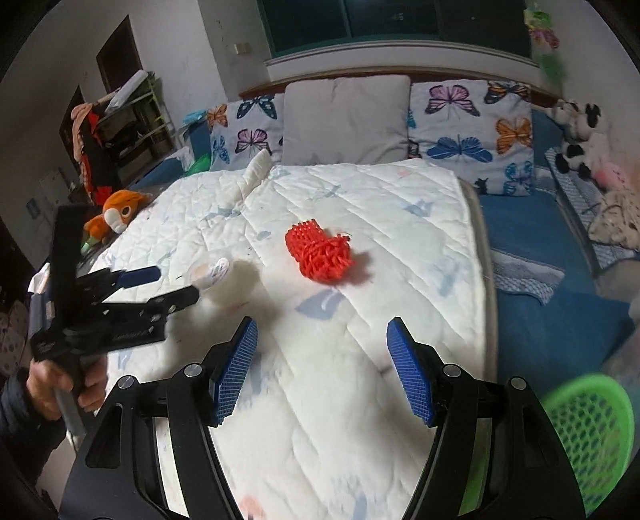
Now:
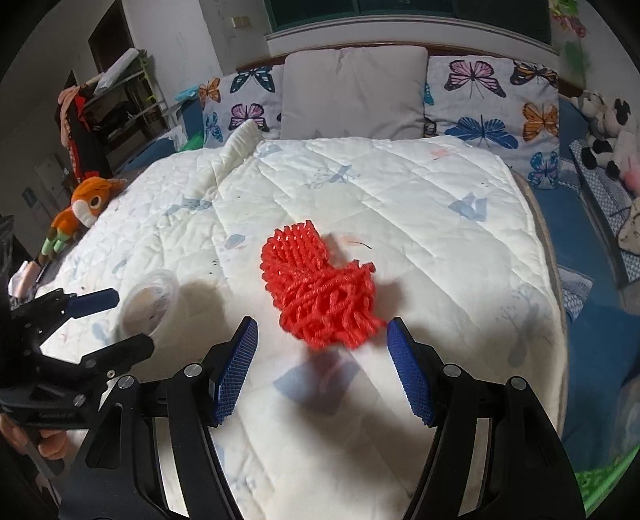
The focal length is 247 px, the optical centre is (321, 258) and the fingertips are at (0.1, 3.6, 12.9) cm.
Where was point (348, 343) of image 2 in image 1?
[336, 272]
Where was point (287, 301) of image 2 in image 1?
[304, 253]
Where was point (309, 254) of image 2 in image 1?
[313, 235]
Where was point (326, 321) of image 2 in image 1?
[325, 260]
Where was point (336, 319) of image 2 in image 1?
[329, 259]
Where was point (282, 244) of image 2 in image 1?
[297, 232]
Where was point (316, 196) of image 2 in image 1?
[316, 206]
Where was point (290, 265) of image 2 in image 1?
[303, 239]
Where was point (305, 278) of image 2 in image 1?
[314, 242]
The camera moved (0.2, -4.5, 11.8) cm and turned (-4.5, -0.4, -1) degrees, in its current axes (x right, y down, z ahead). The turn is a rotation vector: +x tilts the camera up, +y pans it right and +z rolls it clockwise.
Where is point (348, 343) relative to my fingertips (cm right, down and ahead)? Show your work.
Match in image 1: (336, 272)
Lens distortion: small
Without the rotation = (336, 272) rotated by (4.5, 0.4, 1) degrees = (338, 253)
Shift in y = 253 - 343 = -90 px
Pixels from centre = 253 - 258 = -5 px
Depth = (focal length * move down - pixels from centre * move ahead) / shift = (247 * (-4.5) - (-5) * 11.8) / (-90) = (-1111.5 - (-59)) / (-90) = -1052.5 / (-90) = 11.7 cm
Right of the camera ~ 1.3 cm
Down from the camera ~ 4.2 cm
Offset = (right, down, depth) - fingertips = (1.3, 4.2, 11.7) - (0.1, 3.6, 12.9) = (1.2, 0.6, -1.2) cm
Would closing now pinch that exact spot? yes
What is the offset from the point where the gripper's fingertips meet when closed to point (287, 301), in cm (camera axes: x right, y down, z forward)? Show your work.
Match in image 1: (304, 253)
Lens distortion: small
Without the rotation = (304, 253) rotated by (4.5, 0.4, 1) degrees = (306, 233)
Shift in y = 233 - 301 = -68 px
Pixels from centre = 233 - 258 = -25 px
Depth = (focal length * move down - pixels from centre * move ahead) / shift = (247 * (-4.5) - (-25) * 11.8) / (-68) = (-1111.5 - (-295)) / (-68) = -816.5 / (-68) = 12.0 cm
Right of the camera = (x - centre x) * depth / focal length = (287 - 321) * 12.0 / 247 = -1.7 cm
Down from the camera = (y - centre y) * depth / focal length = (301 - 258) * 12.0 / 247 = 2.1 cm
Offset = (right, down, depth) - fingertips = (-1.7, 2.1, 12.0) - (0.1, 3.6, 12.9) = (-1.8, -1.5, -0.9) cm
Would closing now pinch that exact spot? maybe
